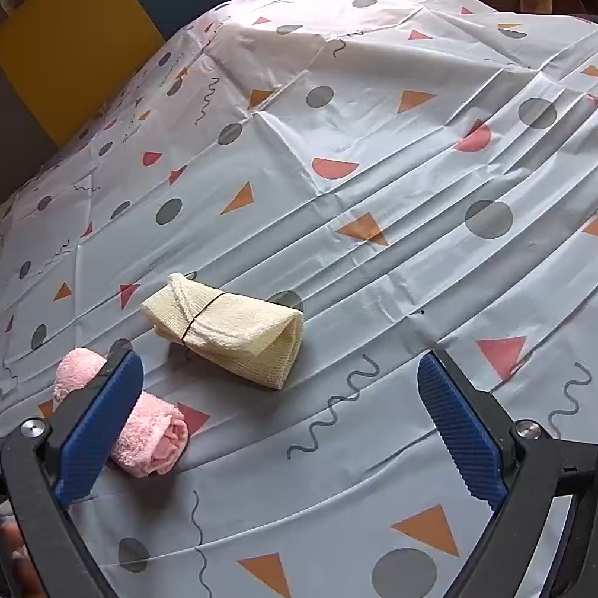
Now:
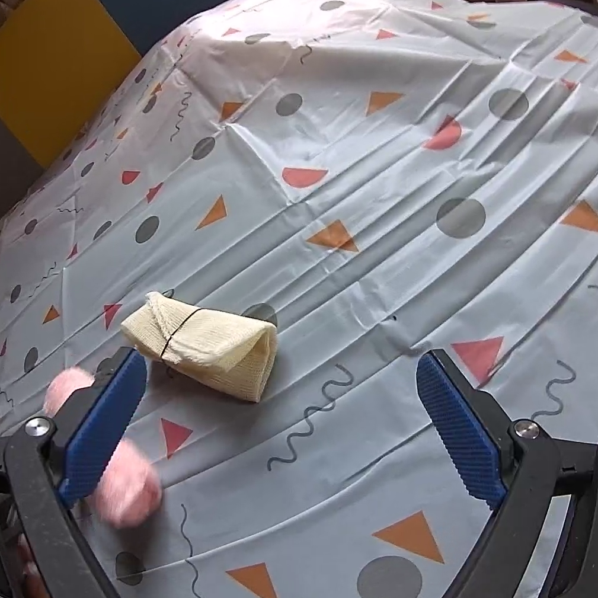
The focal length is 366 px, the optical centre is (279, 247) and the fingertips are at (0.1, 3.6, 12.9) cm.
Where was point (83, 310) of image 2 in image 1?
[97, 289]
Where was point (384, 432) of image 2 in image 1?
[407, 425]
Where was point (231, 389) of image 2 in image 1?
[253, 375]
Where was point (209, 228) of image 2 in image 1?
[234, 213]
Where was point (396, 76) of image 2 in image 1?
[428, 77]
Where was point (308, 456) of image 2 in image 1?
[330, 446]
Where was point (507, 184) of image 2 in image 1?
[534, 190]
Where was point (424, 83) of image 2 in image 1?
[456, 86]
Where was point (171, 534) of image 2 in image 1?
[181, 521]
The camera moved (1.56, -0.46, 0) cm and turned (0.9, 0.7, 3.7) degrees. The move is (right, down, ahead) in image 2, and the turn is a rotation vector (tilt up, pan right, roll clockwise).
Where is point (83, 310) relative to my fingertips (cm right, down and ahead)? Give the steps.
Match in image 1: (97, 289)
Lens distortion: too large to triangulate
Depth ≈ 31.4 cm
Right of the camera ≈ -19.0 cm
Down from the camera ≈ 6.0 cm
Offset = (right, down, depth) - fingertips = (-19.0, 6.0, 31.4) - (0.1, 3.6, 12.9) = (-19.1, 2.4, 18.5) cm
Between the fingers? no
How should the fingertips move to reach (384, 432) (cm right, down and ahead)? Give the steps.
Match in image 1: (407, 425)
Lens distortion: too large to triangulate
Depth ≈ 15.6 cm
Right of the camera ≈ 5.1 cm
Down from the camera ≈ 9.0 cm
Offset = (right, down, depth) - fingertips = (5.1, 9.0, 15.6) - (0.1, 3.6, 12.9) = (5.0, 5.4, 2.7) cm
Between the fingers? no
